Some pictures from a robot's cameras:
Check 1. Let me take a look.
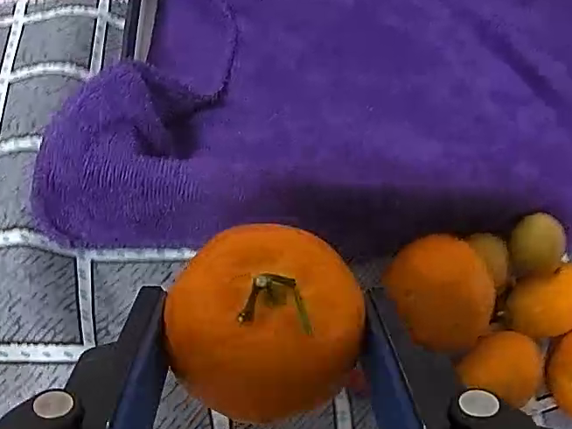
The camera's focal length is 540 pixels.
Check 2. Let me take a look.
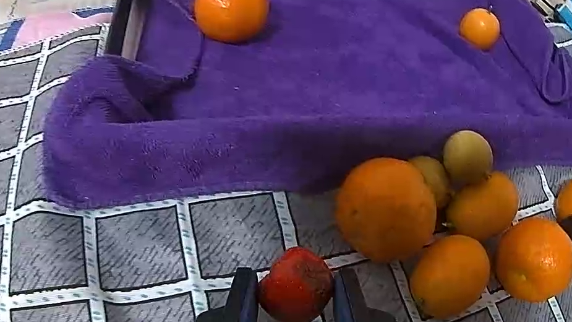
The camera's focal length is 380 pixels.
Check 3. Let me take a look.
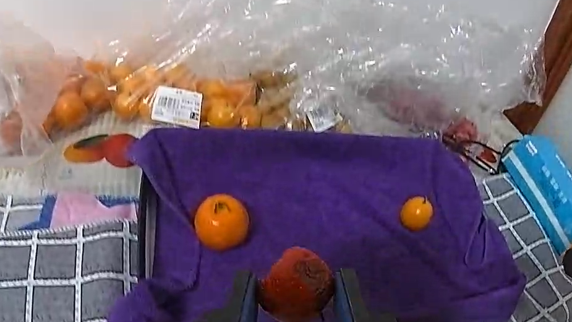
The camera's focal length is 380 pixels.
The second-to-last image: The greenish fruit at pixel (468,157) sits 155 mm from the camera.
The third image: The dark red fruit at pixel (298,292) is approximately 22 mm in width.
